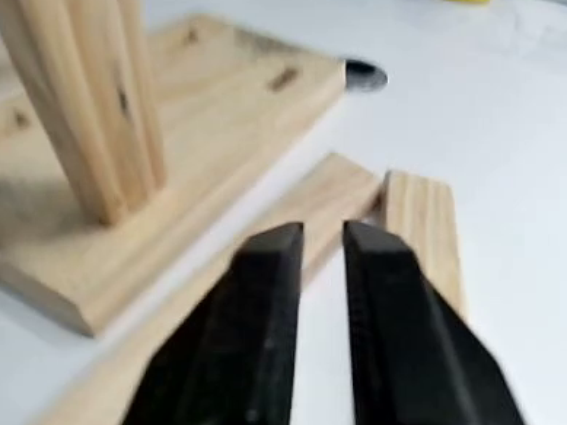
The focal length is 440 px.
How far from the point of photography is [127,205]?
7.73 inches

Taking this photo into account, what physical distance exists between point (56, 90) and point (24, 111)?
0.436ft

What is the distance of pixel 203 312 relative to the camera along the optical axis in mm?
73

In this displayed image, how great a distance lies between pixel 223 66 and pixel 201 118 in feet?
0.223

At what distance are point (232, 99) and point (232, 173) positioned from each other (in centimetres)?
7.2

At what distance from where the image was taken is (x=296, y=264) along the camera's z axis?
0.282 feet

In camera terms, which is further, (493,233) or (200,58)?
(200,58)

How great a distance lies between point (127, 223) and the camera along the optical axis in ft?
0.643

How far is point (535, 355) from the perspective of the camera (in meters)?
0.182

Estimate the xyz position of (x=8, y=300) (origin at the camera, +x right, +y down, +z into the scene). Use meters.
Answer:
(-0.115, 0.037, 0.192)

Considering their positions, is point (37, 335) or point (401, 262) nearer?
point (401, 262)

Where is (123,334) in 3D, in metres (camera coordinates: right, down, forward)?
(-0.065, 0.049, 0.182)

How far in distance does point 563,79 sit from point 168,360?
44.6cm

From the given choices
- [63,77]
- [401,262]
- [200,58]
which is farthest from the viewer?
[200,58]

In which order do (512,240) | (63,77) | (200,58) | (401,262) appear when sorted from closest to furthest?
1. (401,262)
2. (63,77)
3. (512,240)
4. (200,58)

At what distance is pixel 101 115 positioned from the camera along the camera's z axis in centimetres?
16.5

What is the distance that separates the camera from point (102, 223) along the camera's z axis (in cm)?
19.5

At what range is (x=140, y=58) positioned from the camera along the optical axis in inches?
6.65

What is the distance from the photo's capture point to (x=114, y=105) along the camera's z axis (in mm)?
167

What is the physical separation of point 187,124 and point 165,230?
0.085 metres

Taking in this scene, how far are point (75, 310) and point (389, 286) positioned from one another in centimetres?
14.2

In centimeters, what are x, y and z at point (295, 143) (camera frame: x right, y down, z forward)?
(0.8, -4.5, 29.1)

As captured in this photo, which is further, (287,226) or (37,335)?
(37,335)
